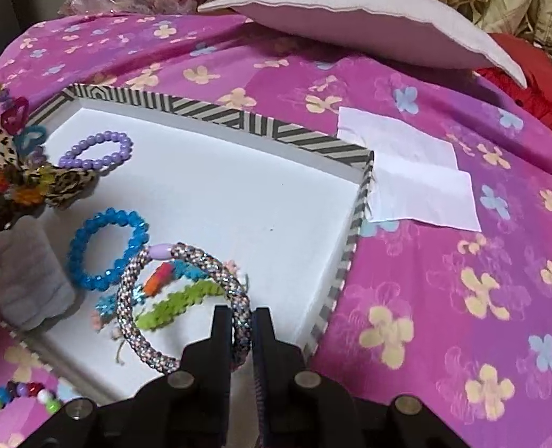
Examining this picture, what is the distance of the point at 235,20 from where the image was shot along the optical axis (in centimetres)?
48.7

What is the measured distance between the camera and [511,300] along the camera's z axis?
0.203m

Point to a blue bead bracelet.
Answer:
[107, 249]

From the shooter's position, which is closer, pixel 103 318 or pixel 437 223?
pixel 103 318

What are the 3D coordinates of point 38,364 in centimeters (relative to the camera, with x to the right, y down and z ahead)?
(-14.8, 9.0, 15.1)

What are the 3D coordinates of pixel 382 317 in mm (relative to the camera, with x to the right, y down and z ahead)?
(67, 57, 190)

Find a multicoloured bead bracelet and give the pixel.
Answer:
(9,419)

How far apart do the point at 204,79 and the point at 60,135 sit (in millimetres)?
179

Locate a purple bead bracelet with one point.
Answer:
[97,151]

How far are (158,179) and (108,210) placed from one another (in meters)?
0.051

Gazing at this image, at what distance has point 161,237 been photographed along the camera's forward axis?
0.216 metres

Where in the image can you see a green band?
(176, 302)

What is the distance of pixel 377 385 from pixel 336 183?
154 mm

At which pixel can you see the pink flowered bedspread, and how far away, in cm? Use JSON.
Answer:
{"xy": [490, 294], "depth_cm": 20.6}

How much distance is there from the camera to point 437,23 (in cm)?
30.1

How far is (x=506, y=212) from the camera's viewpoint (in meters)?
0.261

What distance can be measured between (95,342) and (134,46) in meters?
0.483

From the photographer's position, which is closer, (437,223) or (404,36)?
(437,223)

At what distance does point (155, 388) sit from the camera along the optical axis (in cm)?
6.9

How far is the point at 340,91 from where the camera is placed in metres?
0.347

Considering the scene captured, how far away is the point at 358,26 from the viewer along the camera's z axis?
0.342m

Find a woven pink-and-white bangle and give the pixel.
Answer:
(125,308)

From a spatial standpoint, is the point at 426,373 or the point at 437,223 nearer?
the point at 426,373
